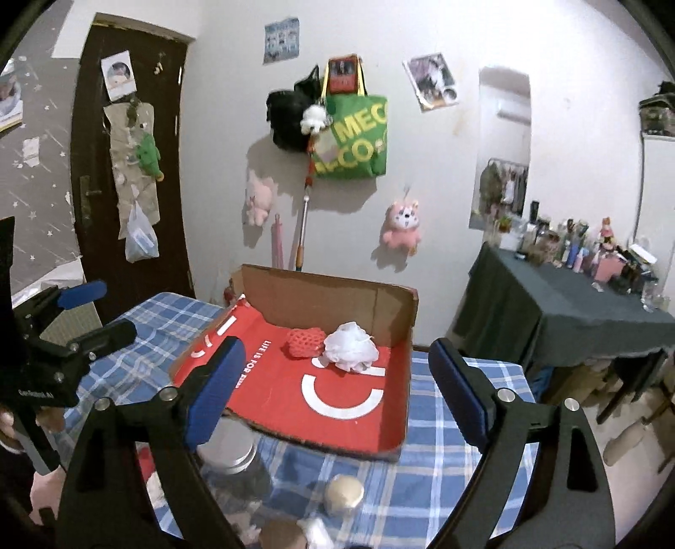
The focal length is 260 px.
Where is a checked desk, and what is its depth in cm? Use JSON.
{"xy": [443, 427], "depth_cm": 32.7}
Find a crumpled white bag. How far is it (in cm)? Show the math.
Location: (350, 341)
Opposite edges: (336, 366), (366, 332)
Apparent size = √((366 - 336)² + (366 - 332)²) = 45 px
Physical size ≈ 8.0 cm
Depth = focal length · physical size / apparent size = 260 · 8.0 / 45 = 46.2 cm
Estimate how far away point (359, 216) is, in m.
1.296
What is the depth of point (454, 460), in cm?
26.8
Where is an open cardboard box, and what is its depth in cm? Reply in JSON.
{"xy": [329, 298], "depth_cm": 50.3}
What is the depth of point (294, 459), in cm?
27.8
